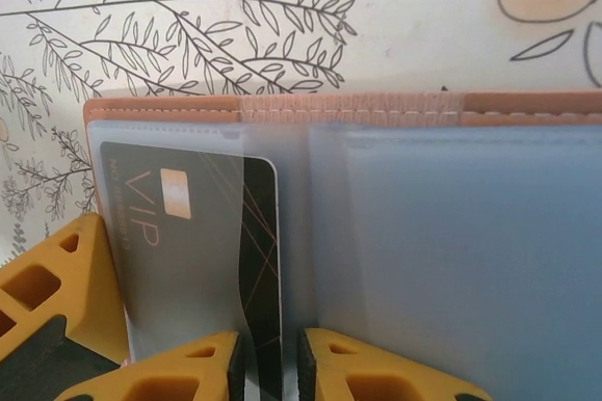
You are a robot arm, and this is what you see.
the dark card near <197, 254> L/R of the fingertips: left
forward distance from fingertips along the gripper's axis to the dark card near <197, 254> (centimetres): 1.3
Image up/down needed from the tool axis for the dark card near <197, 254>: up
